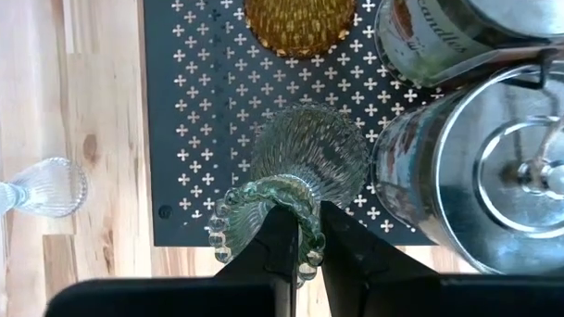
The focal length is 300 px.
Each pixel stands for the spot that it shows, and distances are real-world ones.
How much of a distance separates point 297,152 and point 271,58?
2.81 inches

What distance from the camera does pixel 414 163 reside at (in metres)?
0.113

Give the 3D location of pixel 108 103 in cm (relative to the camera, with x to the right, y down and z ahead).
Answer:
(-19.6, -6.2, 33.9)

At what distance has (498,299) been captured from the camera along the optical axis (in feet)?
0.116

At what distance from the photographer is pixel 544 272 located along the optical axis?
0.324 feet

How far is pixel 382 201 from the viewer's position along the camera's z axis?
0.180 meters

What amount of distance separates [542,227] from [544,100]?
4.2cm

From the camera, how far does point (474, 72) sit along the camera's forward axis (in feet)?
0.388

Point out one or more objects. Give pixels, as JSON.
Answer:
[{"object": "clear greenish glass holder", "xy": [309, 155]}]

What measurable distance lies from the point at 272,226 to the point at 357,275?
2.7 cm

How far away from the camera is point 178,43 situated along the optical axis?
192mm

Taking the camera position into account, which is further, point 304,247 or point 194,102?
point 194,102

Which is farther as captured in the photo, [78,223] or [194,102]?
[78,223]

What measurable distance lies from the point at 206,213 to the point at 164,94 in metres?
0.082

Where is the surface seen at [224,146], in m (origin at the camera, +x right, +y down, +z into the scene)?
(-0.036, -0.007, 0.192)

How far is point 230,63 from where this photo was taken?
19.0 centimetres

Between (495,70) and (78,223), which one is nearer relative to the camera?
(495,70)

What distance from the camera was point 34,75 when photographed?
0.345 meters
